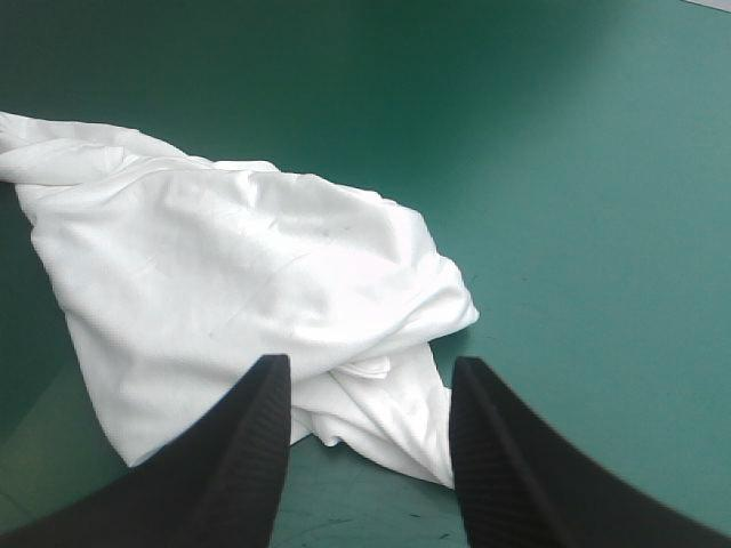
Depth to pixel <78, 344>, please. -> That's 38.6cm.
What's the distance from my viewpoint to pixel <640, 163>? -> Depth: 47.4cm.
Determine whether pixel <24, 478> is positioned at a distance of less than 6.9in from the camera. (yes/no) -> no
